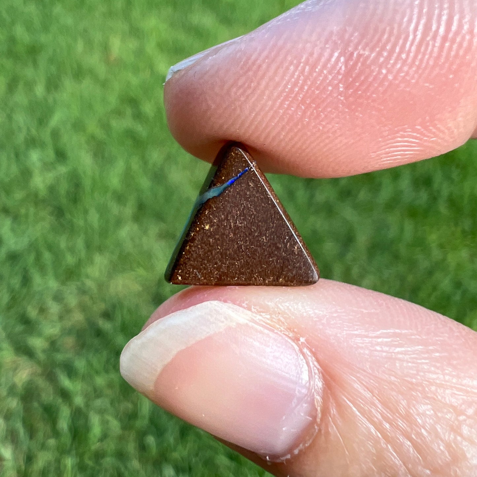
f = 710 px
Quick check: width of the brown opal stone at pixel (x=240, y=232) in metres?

About 0.01 m, judging by the image.

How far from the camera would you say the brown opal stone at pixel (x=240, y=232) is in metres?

Maybe 0.06 m.

